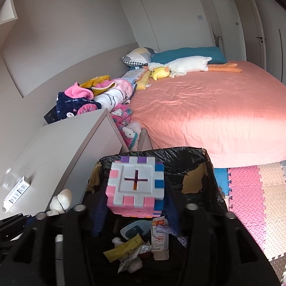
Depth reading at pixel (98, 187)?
Roughly 0.375 m.
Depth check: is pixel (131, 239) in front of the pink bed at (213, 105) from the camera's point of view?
yes
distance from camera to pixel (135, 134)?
0.653 m.
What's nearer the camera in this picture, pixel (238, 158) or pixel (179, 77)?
Pixel (238, 158) is in front.
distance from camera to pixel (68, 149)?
Pixel (68, 149) sits about 0.342 m away.
